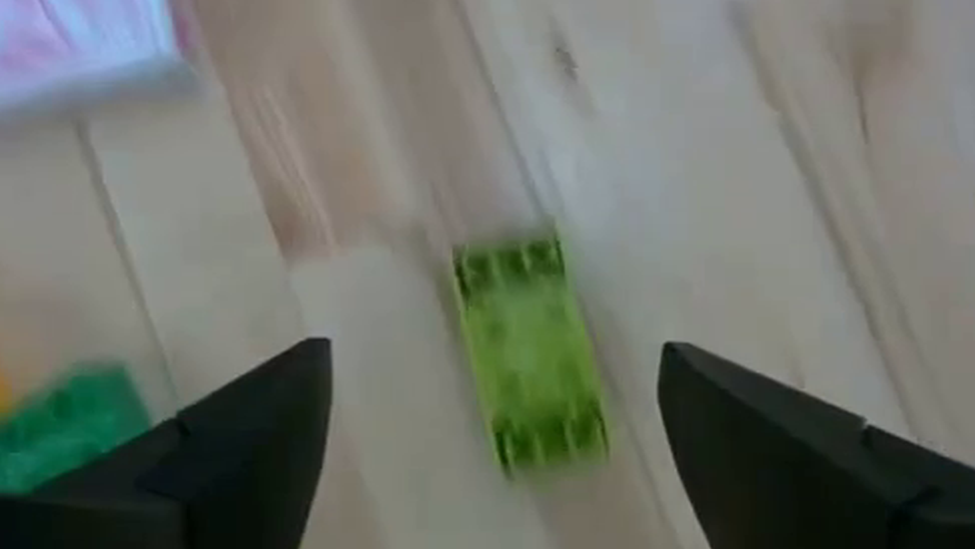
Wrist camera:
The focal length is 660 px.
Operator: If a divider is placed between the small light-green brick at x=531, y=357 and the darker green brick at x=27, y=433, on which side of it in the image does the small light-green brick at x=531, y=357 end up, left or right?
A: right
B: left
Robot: A
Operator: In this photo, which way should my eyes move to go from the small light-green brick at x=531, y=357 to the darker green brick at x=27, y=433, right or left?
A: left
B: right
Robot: A
